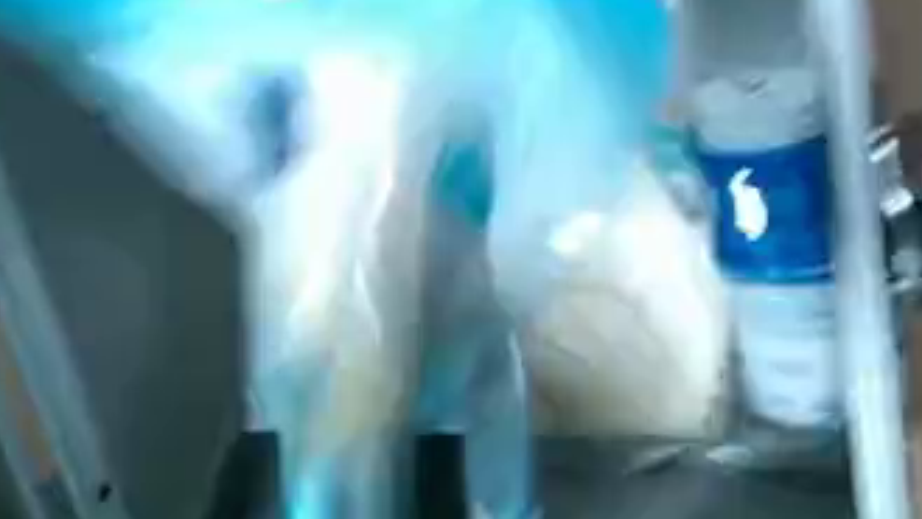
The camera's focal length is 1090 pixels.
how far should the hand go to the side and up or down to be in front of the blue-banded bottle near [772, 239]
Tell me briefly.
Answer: Approximately 8.5 cm to the right and 1.6 cm up.
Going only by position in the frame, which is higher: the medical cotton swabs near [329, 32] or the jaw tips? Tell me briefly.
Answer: The medical cotton swabs near [329, 32] is higher in the frame.
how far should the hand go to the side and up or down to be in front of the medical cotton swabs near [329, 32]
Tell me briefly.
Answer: Approximately 0.3 cm to the left and 6.4 cm up.
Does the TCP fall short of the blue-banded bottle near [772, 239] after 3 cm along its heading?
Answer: yes
